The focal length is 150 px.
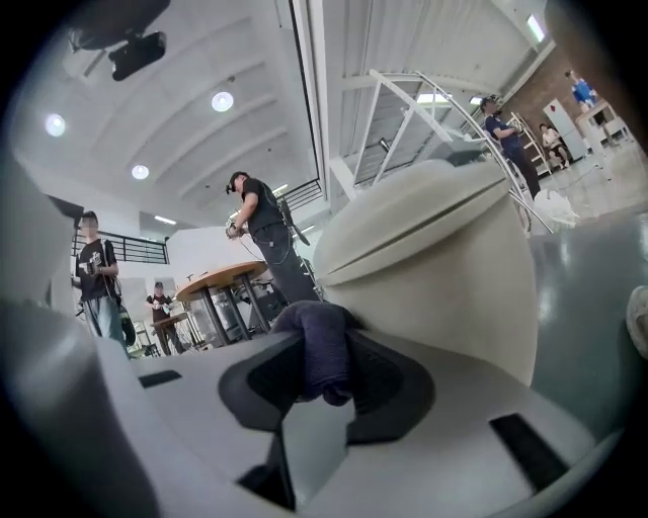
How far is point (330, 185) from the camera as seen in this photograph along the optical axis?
12.661ft

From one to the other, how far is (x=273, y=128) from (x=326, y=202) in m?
3.60

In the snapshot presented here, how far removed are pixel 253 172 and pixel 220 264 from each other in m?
4.71

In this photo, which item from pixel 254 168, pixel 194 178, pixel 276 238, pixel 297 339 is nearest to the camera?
pixel 297 339

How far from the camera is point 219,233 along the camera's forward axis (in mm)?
3819

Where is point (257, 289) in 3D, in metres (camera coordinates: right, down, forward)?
(-0.945, 0.514, 2.025)

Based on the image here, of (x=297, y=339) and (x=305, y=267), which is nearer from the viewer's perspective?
(x=297, y=339)

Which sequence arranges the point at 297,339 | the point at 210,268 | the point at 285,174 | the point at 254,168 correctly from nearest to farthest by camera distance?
the point at 297,339 → the point at 210,268 → the point at 254,168 → the point at 285,174

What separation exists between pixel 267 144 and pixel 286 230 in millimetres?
6022

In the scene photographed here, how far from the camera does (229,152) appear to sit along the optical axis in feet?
15.14

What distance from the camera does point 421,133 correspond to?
1149mm

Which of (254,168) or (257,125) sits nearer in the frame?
(257,125)

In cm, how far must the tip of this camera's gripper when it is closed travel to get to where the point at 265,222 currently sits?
130.3

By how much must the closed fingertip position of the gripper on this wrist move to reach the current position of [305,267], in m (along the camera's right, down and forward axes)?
(-0.344, 0.203, 2.648)

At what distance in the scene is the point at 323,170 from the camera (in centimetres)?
358.4

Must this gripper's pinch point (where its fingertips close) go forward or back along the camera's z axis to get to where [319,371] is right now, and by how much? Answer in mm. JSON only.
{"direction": "back", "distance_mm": 29}

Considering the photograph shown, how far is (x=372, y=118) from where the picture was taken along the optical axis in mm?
1256

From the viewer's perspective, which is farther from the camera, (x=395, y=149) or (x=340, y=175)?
(x=340, y=175)

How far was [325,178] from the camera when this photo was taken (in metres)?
3.93

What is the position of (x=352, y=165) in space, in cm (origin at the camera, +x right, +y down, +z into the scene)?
(68.9, -214.7, 337.8)

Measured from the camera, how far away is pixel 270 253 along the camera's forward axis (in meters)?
1.25

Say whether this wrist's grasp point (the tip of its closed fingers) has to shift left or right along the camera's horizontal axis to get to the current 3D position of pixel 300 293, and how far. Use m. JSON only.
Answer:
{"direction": "left", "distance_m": 0.200}

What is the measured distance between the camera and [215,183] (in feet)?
18.01

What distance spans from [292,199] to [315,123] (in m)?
3.65

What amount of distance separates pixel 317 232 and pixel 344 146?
144.25 inches

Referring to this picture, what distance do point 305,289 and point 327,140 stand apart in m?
2.55

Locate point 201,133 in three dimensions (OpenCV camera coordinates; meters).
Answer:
(-3.989, -3.933, 3.354)
